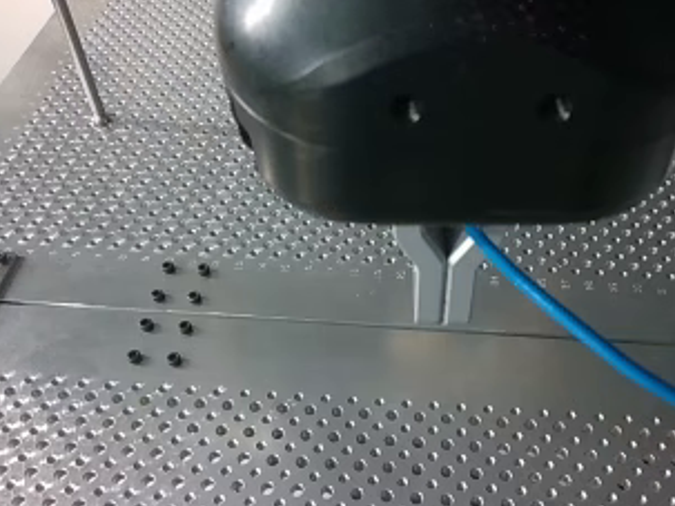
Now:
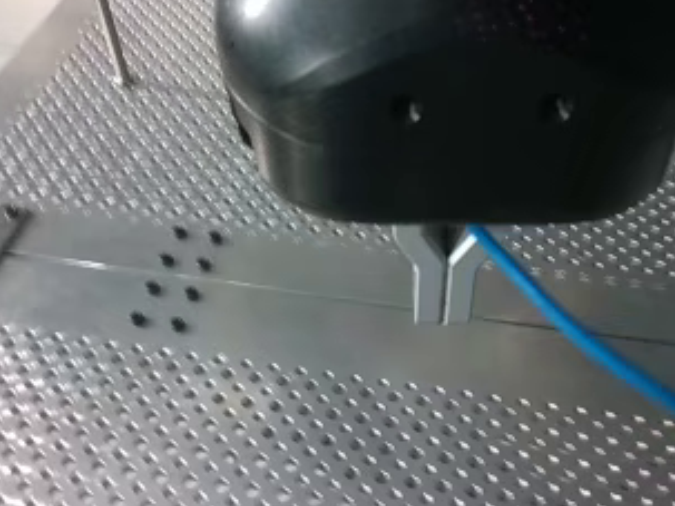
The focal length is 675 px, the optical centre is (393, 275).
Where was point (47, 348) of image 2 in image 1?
[49, 393]
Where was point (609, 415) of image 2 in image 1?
[600, 417]
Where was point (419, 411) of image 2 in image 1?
[419, 427]
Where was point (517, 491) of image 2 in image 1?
[518, 499]
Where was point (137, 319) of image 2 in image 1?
[134, 358]
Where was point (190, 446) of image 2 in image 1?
[198, 480]
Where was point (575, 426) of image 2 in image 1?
[568, 431]
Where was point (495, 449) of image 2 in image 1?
[494, 459]
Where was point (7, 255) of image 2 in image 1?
[0, 302]
